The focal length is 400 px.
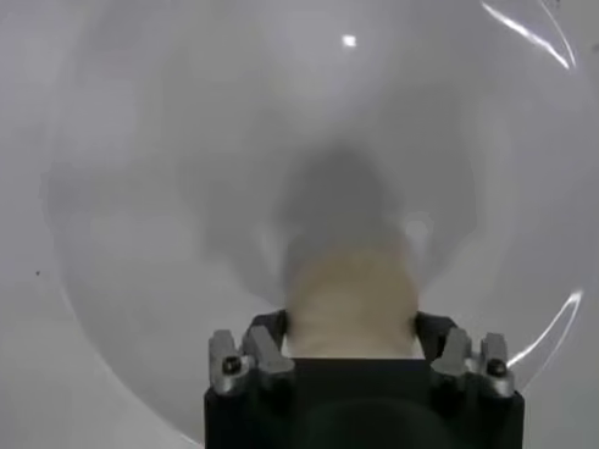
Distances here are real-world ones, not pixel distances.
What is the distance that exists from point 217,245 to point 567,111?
0.709 ft

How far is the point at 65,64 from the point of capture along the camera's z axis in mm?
235

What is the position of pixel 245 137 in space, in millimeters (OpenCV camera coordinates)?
(-31, -51, 236)

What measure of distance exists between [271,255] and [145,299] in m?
0.077

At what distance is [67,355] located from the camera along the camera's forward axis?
24.1 cm

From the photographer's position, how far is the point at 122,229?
0.774ft

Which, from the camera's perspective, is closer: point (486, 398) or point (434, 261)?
point (486, 398)

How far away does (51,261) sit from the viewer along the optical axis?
0.240 meters

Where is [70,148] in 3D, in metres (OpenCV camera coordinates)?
(-0.125, -0.042, 0.229)

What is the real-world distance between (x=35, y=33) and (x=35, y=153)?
0.067m

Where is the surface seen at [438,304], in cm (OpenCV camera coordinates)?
(8.5, 4.9, 23.8)

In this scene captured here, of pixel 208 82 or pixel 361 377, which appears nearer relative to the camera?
pixel 361 377

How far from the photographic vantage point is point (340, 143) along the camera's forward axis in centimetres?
23.7

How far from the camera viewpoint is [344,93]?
0.236 m

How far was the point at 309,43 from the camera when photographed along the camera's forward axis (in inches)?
9.12

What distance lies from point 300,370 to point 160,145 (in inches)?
5.87

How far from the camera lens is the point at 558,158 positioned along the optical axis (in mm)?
222

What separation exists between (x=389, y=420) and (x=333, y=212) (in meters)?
0.134

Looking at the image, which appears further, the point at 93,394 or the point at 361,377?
the point at 93,394

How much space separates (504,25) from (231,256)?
0.667 ft

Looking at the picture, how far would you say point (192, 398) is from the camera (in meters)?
0.240
